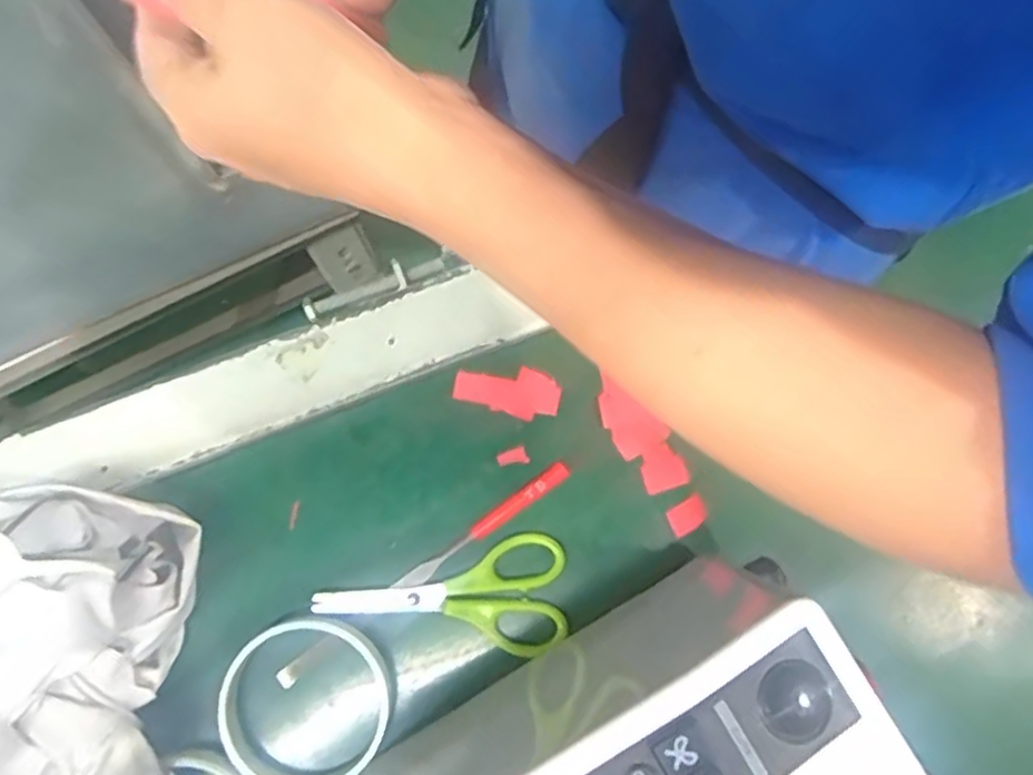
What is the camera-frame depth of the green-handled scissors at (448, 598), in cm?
39.0
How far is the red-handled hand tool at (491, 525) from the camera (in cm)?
39.4
